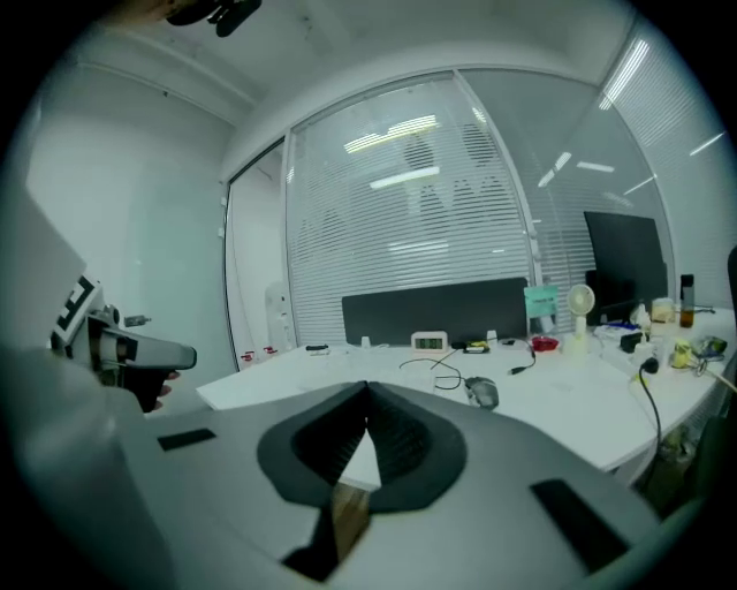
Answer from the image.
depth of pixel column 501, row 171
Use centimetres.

58.1

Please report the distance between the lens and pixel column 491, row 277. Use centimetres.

63.5

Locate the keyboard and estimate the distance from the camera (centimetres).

keyboard not found

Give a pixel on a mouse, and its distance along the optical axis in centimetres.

column 484, row 393, 28.8 centimeters

